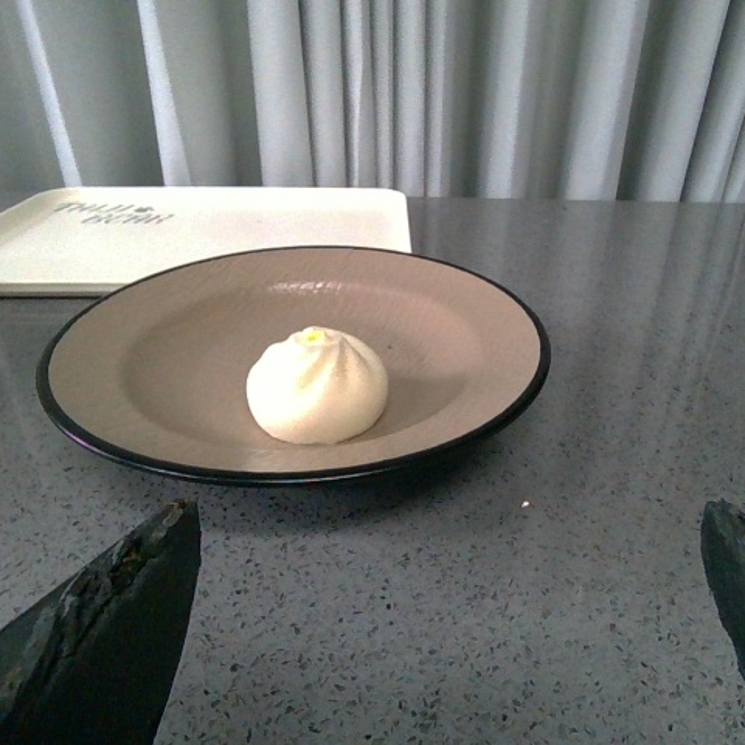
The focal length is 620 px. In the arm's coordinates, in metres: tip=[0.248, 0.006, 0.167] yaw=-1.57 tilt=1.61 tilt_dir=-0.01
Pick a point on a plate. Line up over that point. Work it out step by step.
Plate: pixel (143, 373)
Where the gripper would land: below the image
Offset right in the image: about -0.123 m
Offset up in the image: about 0.180 m
Image right, in the arm's axes = (cos(yaw), sin(yaw)) = (cos(-1.57), sin(-1.57)) = (0.001, -1.000)
Image up, in the arm's axes = (-sin(yaw), cos(yaw)) = (1.000, 0.001)
Move = offset right * image right + offset up * image up = -0.123 * (0.001, -1.000) + 0.180 * (1.000, 0.001) = (0.180, 0.123) m
Goal = tip + move = (0.248, 0.006) + (0.180, 0.123) = (0.428, 0.129) m
Length of the move = sqrt(0.180^2 + 0.123^2) = 0.218 m
Lined up before the move (within 0.02 m)? 0.218 >= 0.02, so no
